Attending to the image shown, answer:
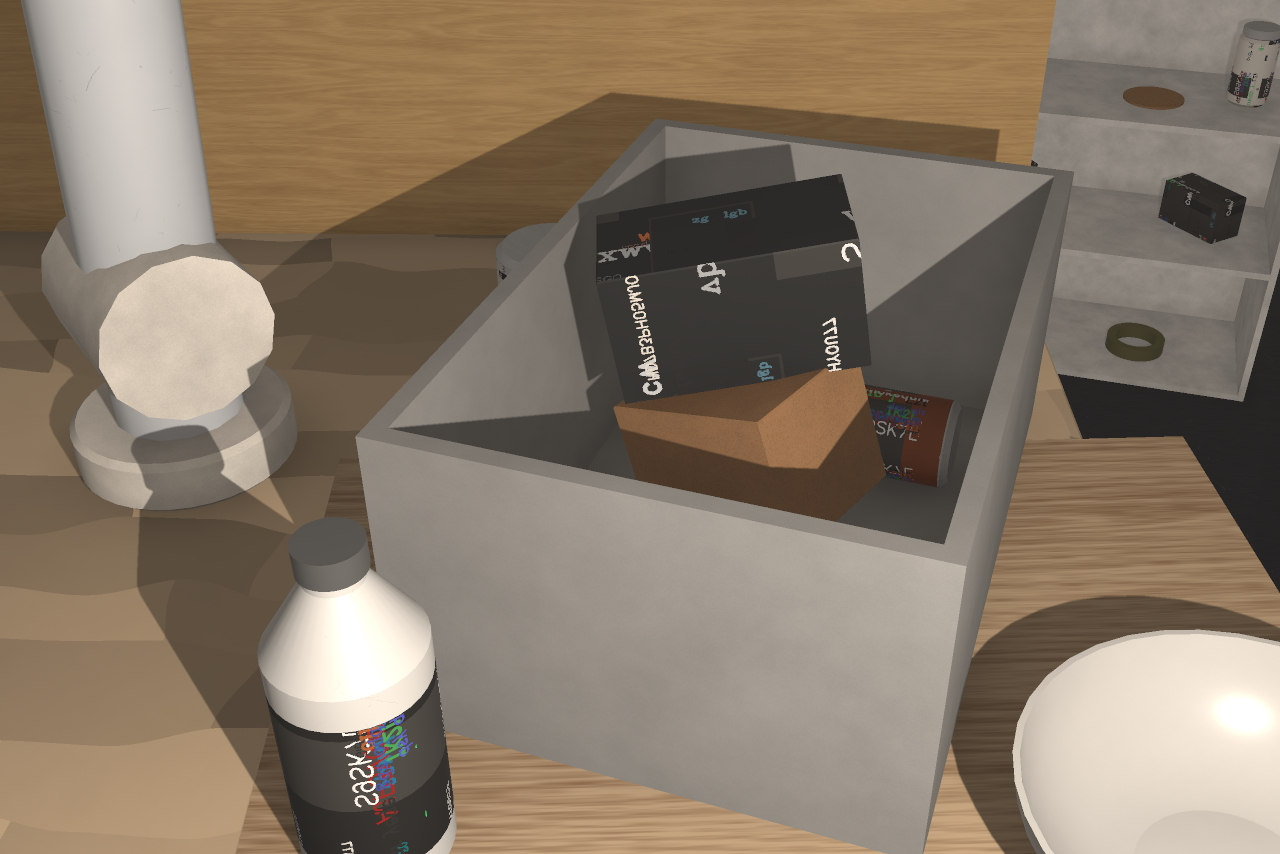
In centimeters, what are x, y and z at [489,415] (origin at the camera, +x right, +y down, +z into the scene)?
(-7.6, -0.6, 70.1)

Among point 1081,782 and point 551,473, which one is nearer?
point 551,473

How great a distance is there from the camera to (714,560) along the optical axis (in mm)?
561

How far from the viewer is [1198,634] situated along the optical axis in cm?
64.5

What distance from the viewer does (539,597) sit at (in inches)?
23.97

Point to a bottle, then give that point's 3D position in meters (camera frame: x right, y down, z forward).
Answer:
(356, 703), at (-0.110, 0.107, 0.539)

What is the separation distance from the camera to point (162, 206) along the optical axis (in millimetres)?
760

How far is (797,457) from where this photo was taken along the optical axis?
71.3 centimetres

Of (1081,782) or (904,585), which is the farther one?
(1081,782)

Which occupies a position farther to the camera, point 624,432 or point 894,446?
point 894,446

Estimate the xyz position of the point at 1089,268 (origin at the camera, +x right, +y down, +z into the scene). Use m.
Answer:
(0.890, -0.314, 2.753)

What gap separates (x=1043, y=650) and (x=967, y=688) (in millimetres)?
52

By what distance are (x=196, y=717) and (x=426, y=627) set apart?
195 millimetres

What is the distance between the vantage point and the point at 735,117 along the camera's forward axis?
3.515ft

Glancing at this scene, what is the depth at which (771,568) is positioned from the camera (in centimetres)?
55.3

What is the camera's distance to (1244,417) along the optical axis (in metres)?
2.46

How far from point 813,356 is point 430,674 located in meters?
0.27

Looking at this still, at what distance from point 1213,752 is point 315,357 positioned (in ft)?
2.07
